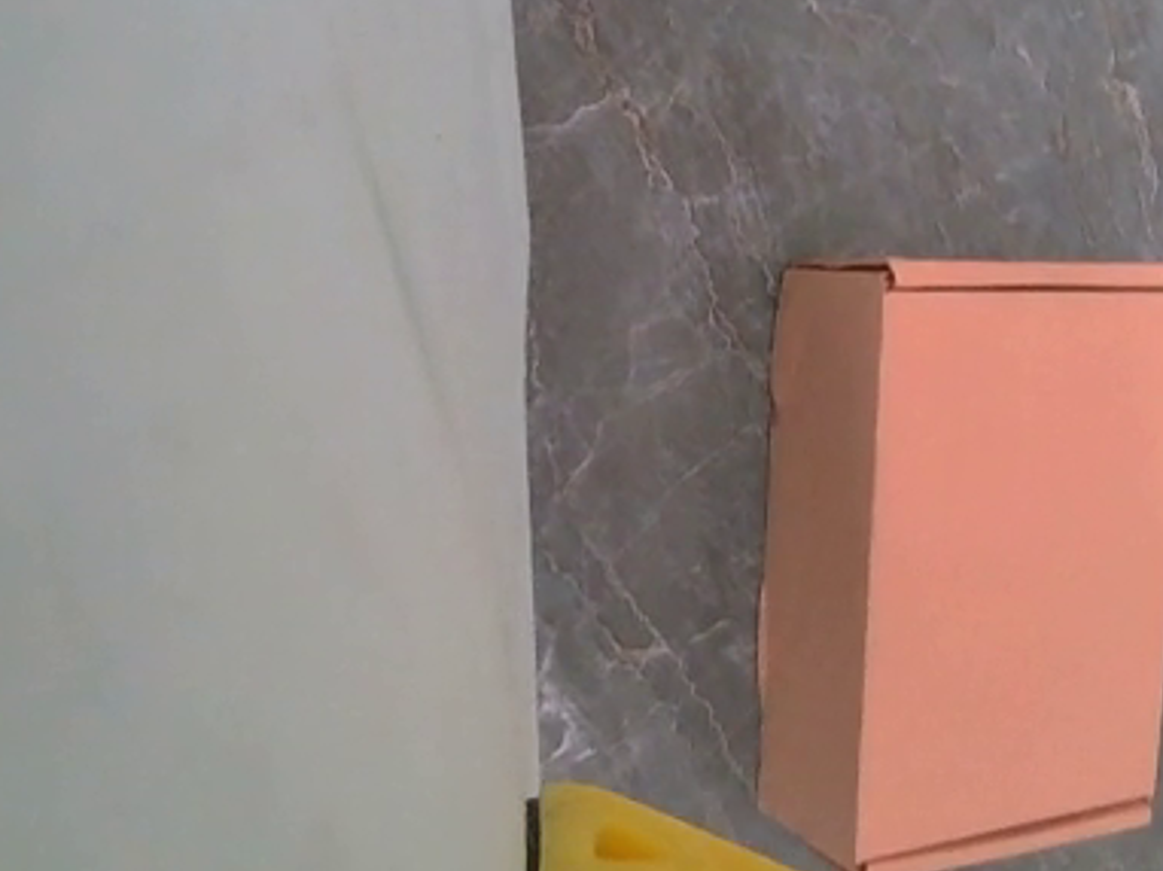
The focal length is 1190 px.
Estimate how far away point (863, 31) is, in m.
0.31
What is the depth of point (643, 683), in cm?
30.9
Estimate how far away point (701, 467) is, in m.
0.31
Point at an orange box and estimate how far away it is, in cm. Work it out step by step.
Position in the image: (978, 418)
Edge pixels: (957, 864), (988, 262)
Span in pixels = √((988 − 957)² + (864 − 262)²) = 603 px
True span ≈ 15.2 cm
Distance from the camera = focal length × true span ÷ span in pixels = 1190 × 15.2 ÷ 603 = 30.0 cm
